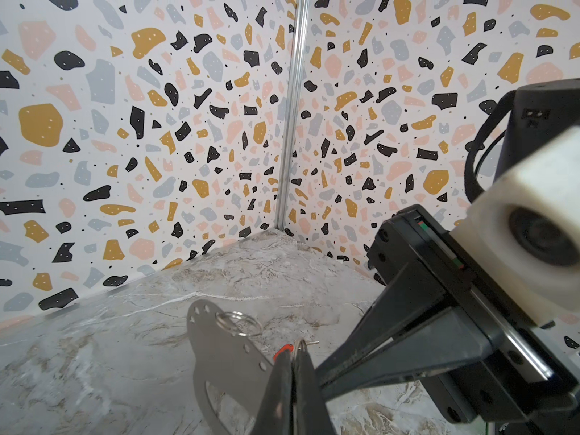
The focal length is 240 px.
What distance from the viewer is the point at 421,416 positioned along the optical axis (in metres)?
0.388

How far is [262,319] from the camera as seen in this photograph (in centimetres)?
53.5

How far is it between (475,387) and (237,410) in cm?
36.7

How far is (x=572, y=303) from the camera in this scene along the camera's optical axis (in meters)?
0.059

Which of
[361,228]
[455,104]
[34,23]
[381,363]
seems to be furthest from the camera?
[361,228]

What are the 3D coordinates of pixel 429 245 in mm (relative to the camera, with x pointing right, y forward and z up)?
(72, 122, -14)

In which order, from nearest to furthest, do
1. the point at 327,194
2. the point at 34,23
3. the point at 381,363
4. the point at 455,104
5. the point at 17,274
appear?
the point at 381,363
the point at 34,23
the point at 17,274
the point at 455,104
the point at 327,194

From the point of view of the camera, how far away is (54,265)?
494mm

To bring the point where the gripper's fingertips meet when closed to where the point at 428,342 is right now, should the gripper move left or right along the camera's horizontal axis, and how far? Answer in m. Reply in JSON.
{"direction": "right", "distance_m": 0.057}

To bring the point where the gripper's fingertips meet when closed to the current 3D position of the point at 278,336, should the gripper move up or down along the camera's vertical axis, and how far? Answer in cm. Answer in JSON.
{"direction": "down", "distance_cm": 17.9}

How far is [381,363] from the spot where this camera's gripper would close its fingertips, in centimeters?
3.9

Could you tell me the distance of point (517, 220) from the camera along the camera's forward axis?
2.56 inches

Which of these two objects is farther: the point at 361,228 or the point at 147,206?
the point at 361,228

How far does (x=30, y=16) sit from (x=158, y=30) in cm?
19.2

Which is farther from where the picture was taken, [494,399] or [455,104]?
[455,104]

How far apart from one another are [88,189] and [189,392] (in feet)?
1.370

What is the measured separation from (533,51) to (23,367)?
3.585 ft

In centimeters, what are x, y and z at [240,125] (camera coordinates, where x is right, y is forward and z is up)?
(-14.7, 73.6, 25.3)

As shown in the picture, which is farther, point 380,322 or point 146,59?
point 146,59

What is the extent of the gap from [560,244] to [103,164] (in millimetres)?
646

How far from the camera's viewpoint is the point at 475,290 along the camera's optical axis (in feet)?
0.357

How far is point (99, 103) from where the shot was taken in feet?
1.579

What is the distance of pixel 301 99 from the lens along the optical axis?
85.1cm

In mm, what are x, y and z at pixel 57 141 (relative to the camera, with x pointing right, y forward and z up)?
(-414, 451, 126)

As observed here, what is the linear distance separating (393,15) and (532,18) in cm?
29.1

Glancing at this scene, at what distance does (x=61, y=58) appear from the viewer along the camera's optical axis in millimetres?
428

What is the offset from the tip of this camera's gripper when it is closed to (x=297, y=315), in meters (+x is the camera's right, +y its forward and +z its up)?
(0.016, 0.468, -0.159)
